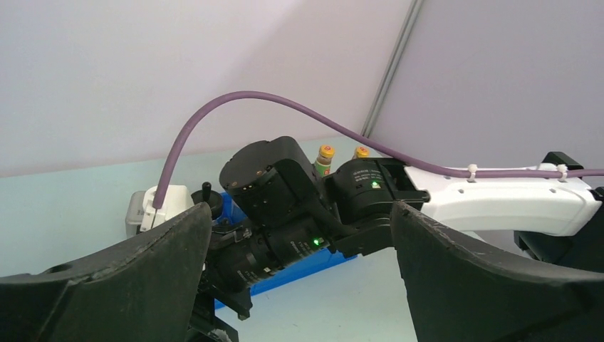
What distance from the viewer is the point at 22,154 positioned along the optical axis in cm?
62.4

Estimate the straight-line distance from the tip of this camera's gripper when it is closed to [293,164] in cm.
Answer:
8.5

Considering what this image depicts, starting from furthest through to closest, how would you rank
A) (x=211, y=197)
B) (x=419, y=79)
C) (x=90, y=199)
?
(x=419, y=79) > (x=90, y=199) > (x=211, y=197)

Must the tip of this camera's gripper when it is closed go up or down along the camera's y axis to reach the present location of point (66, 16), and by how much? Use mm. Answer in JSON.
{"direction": "up", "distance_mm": 292}

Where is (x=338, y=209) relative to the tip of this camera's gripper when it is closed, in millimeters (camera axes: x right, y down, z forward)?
(33, 15, 126)

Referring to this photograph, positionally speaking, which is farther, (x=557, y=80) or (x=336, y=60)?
(x=336, y=60)

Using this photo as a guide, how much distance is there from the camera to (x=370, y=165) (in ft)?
0.94

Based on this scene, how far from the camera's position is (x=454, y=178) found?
0.29 m

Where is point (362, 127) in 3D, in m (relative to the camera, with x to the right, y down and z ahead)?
(0.231, -0.173, 1.191)

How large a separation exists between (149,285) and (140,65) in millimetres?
683

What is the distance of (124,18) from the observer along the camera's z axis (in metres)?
0.58

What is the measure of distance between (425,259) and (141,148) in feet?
2.60

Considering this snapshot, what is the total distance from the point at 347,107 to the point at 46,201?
860 mm

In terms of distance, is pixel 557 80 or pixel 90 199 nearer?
pixel 90 199

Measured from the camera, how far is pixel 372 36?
3.080 feet

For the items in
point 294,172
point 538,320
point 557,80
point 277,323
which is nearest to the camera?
point 538,320

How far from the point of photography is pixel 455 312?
0.09m

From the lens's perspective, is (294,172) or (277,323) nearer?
(294,172)

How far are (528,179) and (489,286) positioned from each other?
0.28 metres

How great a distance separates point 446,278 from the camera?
0.303ft

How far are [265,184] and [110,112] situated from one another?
1.983 ft

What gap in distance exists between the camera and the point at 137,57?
63.0 cm

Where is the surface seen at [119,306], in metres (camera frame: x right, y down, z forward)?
(-0.044, 0.032, 0.072)

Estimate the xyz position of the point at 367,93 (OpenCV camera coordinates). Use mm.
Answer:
(225, -278, 1082)

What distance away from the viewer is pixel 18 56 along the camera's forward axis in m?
0.53

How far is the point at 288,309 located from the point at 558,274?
0.54m

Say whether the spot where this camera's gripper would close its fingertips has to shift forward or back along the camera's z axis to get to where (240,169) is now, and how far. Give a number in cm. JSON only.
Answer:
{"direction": "forward", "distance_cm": 9.7}
